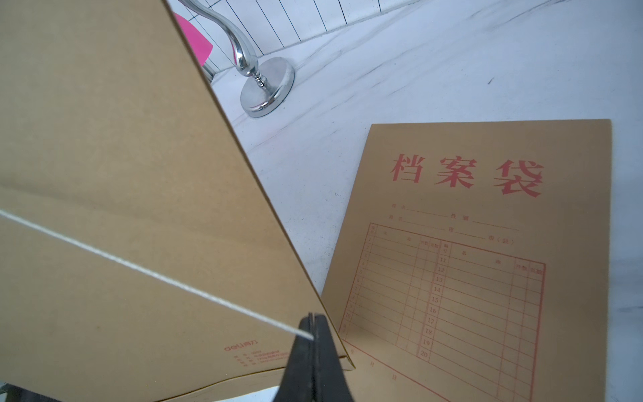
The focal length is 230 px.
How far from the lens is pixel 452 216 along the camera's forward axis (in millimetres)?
259

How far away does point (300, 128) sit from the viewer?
44.5cm

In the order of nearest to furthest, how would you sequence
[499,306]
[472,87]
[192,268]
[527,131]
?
[192,268]
[499,306]
[527,131]
[472,87]

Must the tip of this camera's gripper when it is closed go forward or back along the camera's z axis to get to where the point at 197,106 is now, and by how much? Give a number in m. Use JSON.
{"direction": "back", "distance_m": 0.034}

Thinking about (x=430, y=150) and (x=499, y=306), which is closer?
(x=499, y=306)

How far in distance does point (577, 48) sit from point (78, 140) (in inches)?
17.78

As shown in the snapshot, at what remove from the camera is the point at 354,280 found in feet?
0.938

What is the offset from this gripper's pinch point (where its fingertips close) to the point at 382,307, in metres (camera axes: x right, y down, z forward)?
(0.080, 0.063, 0.164)

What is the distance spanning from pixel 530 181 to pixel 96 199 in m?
0.344

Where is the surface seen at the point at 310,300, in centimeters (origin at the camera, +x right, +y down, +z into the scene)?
(-0.1, 4.8, 11.8)

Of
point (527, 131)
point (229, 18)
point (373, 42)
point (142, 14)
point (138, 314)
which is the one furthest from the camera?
point (229, 18)

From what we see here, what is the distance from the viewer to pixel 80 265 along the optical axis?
0.335 ft

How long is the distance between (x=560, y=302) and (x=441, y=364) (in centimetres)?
11.3

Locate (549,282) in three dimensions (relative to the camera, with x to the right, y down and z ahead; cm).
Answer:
(21.3, 6.8, 20.2)

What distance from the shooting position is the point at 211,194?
0.261 ft

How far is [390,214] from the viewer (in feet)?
0.967

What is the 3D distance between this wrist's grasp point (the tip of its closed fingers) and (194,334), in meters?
0.094

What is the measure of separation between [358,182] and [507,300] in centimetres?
20.3

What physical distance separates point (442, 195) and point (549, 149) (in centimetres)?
10.9

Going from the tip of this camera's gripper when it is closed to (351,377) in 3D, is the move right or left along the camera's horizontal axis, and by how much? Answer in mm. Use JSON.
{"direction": "right", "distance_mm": 42}

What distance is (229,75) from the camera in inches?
27.64

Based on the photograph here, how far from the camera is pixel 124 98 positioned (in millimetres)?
61

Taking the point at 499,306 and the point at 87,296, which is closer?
the point at 87,296

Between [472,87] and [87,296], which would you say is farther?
[472,87]

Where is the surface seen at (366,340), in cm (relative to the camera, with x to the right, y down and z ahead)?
(6.1, 14.7, 25.5)

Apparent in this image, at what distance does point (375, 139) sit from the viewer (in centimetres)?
34.8

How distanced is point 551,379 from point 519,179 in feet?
0.555
